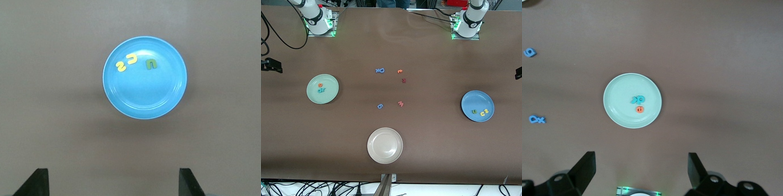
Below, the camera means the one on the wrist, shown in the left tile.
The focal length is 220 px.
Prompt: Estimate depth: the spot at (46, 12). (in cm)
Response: 51.4 centimeters

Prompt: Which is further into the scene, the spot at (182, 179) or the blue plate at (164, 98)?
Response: the blue plate at (164, 98)

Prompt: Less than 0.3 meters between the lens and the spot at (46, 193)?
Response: yes

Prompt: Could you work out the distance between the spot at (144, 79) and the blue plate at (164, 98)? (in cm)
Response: 6.6 centimeters

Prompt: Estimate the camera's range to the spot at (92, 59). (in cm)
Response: 53.7 centimeters

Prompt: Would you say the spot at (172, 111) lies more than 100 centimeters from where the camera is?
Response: no

